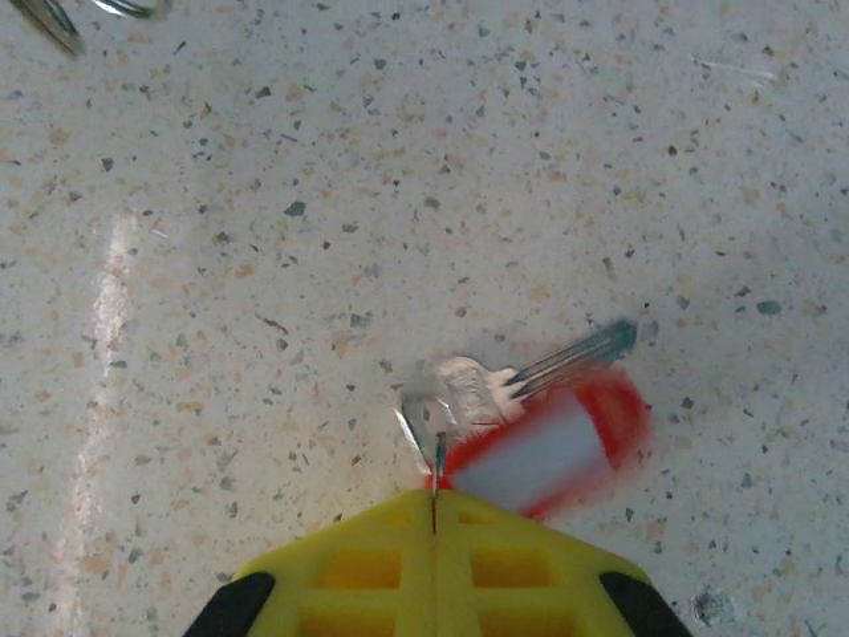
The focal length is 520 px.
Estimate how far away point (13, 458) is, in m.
0.096
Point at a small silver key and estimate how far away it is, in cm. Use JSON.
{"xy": [464, 397], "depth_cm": 10.5}
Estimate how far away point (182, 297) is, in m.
0.104
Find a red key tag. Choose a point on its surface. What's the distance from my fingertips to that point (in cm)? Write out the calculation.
Where the fingertips would meet: at (434, 516), depth ≈ 9.3 cm
Red key tag: at (532, 463), depth ≈ 10.4 cm
Ahead = object depth - fingertip depth = 10.4 - 9.3 = 1.1 cm
Right of the fingertips ≈ 2.0 cm
Down from the fingertips ≈ -0.7 cm
Distance = sqrt(ahead^2 + right^2 + down^2) = sqrt(1.1^2 + 2.0^2 + (-0.7)^2) = 2.4 cm
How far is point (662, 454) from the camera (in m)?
0.107
